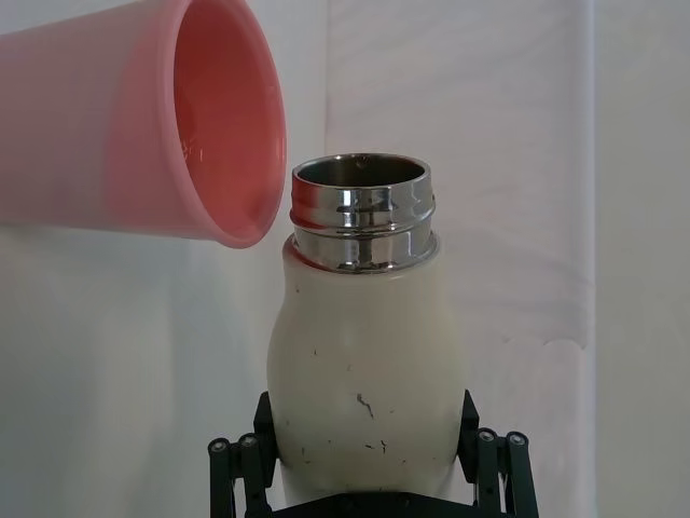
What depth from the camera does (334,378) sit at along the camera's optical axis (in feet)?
0.412

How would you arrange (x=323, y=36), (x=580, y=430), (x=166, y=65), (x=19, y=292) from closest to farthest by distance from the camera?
1. (x=166, y=65)
2. (x=19, y=292)
3. (x=580, y=430)
4. (x=323, y=36)

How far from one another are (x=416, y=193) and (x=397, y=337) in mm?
40

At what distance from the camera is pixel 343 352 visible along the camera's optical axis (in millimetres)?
123

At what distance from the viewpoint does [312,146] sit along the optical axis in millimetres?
445

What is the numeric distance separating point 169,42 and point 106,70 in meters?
0.016

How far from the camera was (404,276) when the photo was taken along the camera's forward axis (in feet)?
0.384

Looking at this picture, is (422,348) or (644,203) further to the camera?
(644,203)

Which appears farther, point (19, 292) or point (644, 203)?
point (644, 203)

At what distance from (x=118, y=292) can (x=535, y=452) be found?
424 mm

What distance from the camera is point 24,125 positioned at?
0.097m

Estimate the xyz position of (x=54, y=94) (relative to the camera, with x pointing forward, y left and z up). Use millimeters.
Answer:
(93, 65, 38)

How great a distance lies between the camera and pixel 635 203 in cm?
50.5

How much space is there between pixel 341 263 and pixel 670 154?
557 millimetres

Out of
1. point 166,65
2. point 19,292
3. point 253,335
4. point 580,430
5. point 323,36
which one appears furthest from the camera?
point 323,36

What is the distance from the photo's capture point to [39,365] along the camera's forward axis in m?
0.145

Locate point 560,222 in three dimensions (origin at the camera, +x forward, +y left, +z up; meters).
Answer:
(0.434, -0.217, 0.044)

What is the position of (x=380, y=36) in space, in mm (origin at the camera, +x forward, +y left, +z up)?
(484, -36, 264)

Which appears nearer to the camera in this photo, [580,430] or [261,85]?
[261,85]

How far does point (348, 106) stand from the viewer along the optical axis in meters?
0.492

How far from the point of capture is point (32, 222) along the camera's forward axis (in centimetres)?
12.5

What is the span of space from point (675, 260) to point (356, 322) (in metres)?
0.535

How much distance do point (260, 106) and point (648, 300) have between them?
0.536 m
